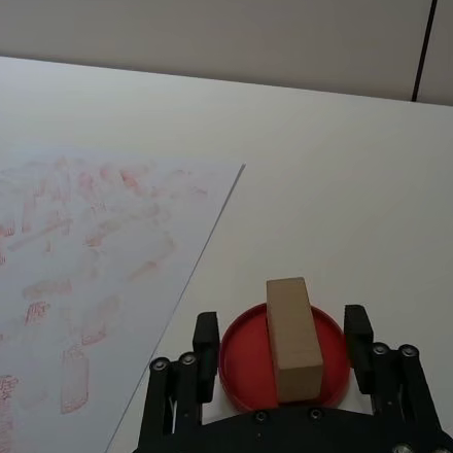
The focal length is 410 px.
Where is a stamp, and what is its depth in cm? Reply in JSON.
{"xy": [292, 346], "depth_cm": 16.3}
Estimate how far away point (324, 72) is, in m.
0.415
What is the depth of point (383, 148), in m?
0.341
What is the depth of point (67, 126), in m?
0.386
